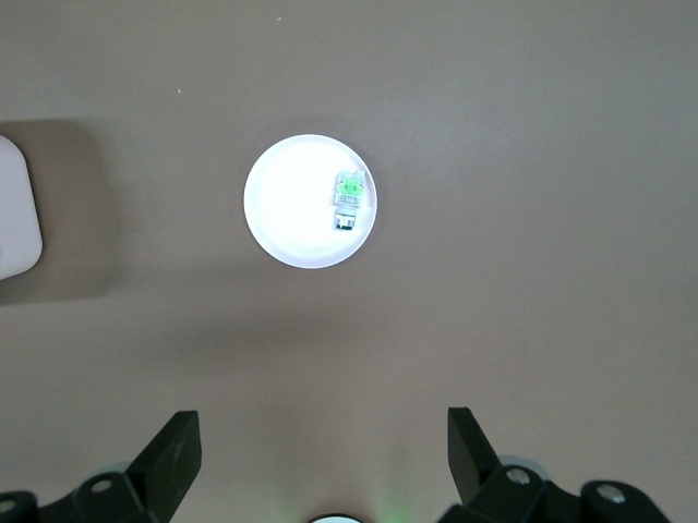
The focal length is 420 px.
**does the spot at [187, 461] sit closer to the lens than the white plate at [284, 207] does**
Yes

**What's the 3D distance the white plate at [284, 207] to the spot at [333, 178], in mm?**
Approx. 81mm

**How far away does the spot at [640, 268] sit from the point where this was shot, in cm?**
Approx. 61.5cm

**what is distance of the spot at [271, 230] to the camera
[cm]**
Approx. 60.0cm

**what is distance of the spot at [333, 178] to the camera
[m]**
Approx. 0.589m

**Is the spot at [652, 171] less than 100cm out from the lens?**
Yes

